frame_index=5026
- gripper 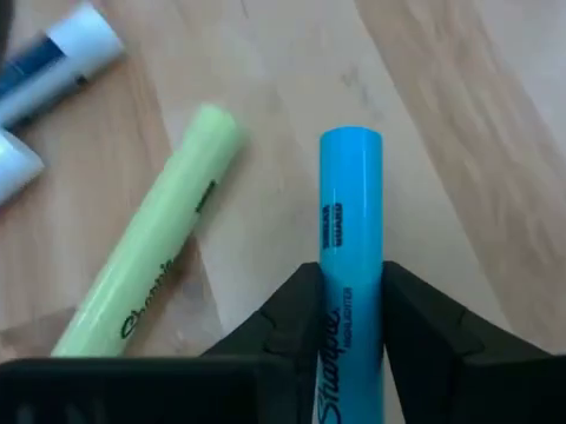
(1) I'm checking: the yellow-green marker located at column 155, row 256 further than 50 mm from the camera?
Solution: yep
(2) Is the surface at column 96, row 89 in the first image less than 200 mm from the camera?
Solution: yep
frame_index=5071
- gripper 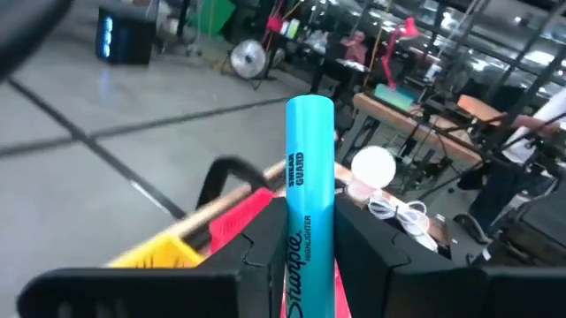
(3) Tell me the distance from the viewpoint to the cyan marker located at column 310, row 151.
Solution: Roughly 97 mm.
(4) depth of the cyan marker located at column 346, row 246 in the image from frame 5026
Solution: The camera is 95 mm from the cyan marker located at column 346, row 246 in the image from frame 5026.
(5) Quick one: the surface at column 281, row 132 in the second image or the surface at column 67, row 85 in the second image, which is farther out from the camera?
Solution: I think the surface at column 281, row 132 in the second image.
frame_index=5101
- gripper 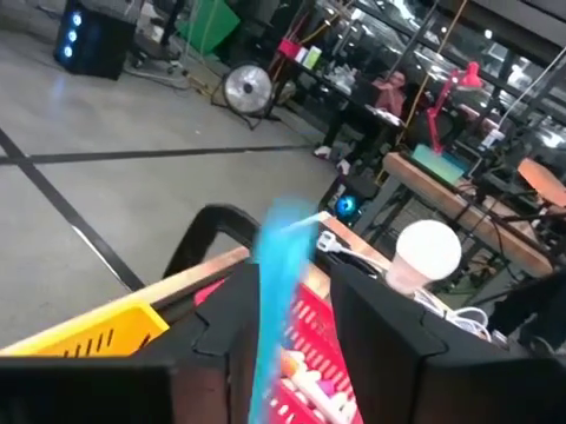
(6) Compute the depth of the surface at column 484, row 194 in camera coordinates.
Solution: About 1599 mm.
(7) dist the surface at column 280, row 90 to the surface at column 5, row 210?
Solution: Looks like 3298 mm.
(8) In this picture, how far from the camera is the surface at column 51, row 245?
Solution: Its depth is about 1393 mm.
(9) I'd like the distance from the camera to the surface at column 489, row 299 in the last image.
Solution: The camera is 1558 mm from the surface at column 489, row 299 in the last image.
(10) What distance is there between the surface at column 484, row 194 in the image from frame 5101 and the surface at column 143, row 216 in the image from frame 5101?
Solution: 1528 mm or so.
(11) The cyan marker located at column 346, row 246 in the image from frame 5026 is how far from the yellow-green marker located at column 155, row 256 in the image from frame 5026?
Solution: Estimated: 59 mm.
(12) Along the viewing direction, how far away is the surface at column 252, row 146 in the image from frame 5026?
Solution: 142 mm or so.
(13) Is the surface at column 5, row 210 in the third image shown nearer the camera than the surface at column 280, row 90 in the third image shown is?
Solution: yep
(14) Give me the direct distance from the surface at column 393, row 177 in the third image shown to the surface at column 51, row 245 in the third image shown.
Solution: Estimated: 1405 mm.
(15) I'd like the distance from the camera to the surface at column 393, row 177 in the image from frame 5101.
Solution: Around 1672 mm.
